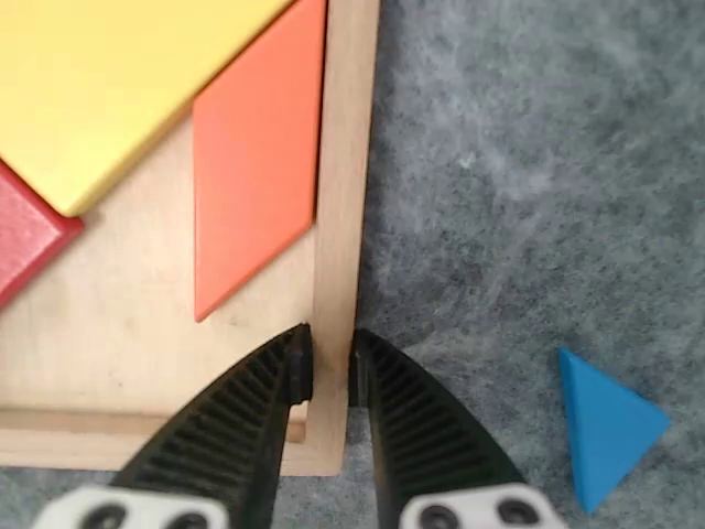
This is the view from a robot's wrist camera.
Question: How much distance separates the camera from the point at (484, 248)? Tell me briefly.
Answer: I'd say 121mm.

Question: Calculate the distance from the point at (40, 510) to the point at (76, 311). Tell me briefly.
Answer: Roughly 60mm in a straight line.

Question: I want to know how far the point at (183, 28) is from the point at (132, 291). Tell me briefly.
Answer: Best guess: 61mm.

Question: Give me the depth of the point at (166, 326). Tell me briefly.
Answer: About 122mm.

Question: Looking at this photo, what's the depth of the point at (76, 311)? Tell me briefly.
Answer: I'd estimate 120mm.

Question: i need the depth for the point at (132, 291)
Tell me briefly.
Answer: The depth is 120mm.

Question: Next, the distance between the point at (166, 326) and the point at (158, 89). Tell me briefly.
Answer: Looks like 55mm.

